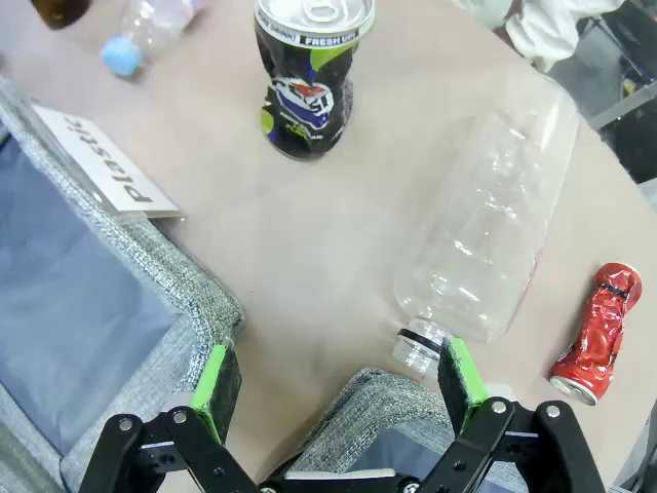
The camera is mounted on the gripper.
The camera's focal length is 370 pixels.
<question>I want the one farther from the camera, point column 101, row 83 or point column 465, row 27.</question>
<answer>point column 465, row 27</answer>
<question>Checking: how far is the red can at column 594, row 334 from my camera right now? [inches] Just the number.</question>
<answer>10.0</answer>
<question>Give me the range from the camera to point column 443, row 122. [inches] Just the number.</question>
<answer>11.4</answer>
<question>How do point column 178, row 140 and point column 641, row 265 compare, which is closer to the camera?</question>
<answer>point column 178, row 140</answer>
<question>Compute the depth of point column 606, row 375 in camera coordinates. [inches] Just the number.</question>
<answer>9.4</answer>
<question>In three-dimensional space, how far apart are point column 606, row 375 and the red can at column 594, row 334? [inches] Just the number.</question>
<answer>1.5</answer>
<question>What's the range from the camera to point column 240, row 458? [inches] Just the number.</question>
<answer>9.2</answer>
